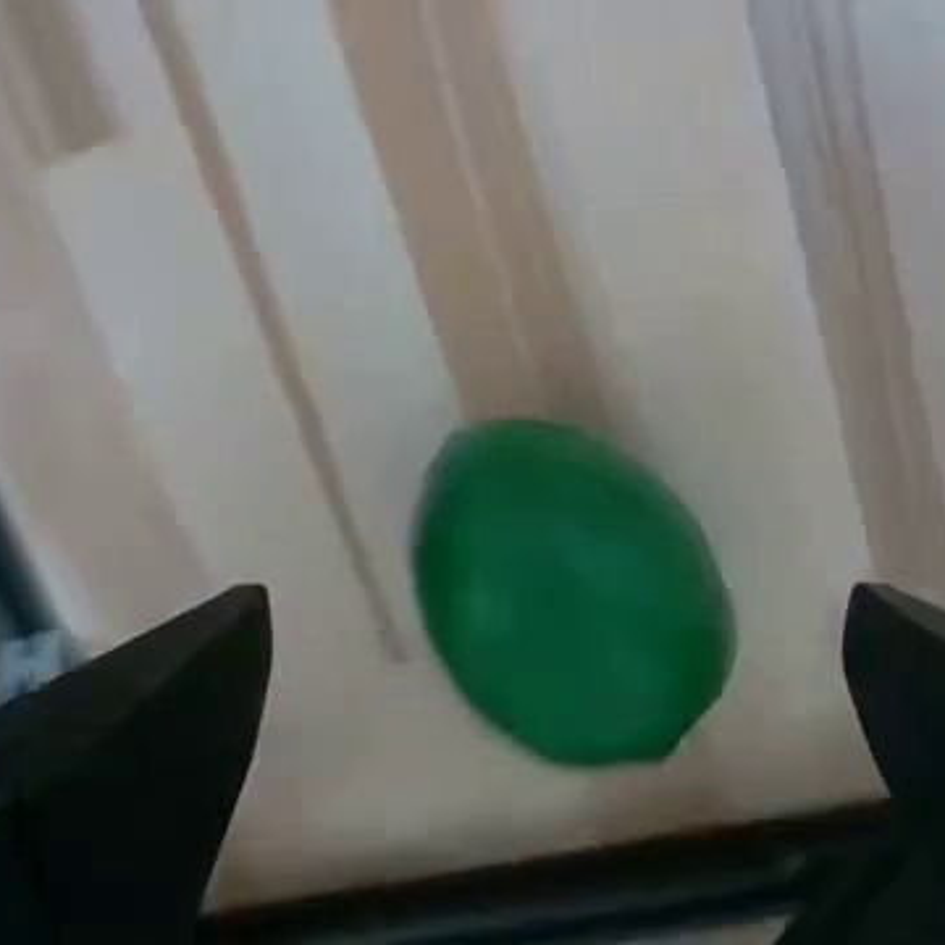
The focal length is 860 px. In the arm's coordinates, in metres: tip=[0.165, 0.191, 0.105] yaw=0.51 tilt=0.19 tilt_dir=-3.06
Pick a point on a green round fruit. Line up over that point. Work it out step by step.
Green round fruit: pixel (573, 594)
Spot straight below the gripper: (589, 454)
Offset right in the image ~ -0.002 m
Offset up in the image ~ -0.025 m
Image right, in the arm's axes = (cos(yaw), sin(yaw)) = (cos(0.51), sin(0.51)) = (0.873, 0.488)
Image up, in the arm's axes = (-sin(yaw), cos(yaw)) = (-0.488, 0.873)
Move = offset right * image right + offset up * image up = -0.002 * (0.873, 0.488) + (-0.025) * (-0.488, 0.873) = (0.010, -0.023) m
Goal = tip + move = (0.165, 0.191) + (0.010, -0.023) = (0.175, 0.168) m
Distance to move = sqrt(0.010**2 + (-0.023)**2) = 0.025 m
Lined up to begin with (within 0.02 m)? 0.025 >= 0.02, so no
